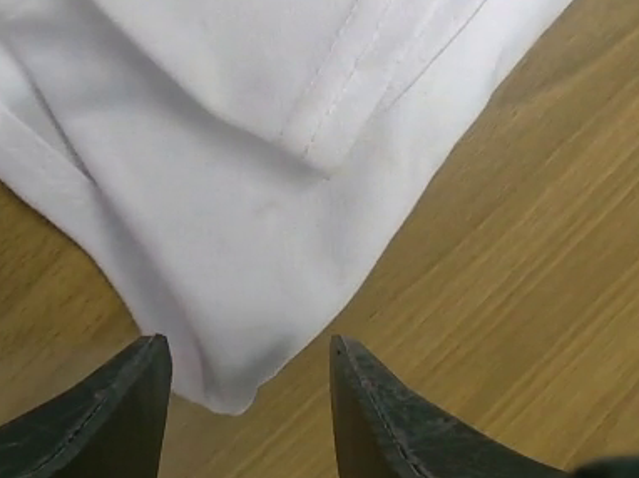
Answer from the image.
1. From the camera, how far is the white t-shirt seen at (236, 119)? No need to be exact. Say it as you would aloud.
fifteen centimetres
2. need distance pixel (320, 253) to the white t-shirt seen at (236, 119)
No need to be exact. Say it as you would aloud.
four centimetres
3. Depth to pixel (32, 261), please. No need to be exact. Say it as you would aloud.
sixteen centimetres
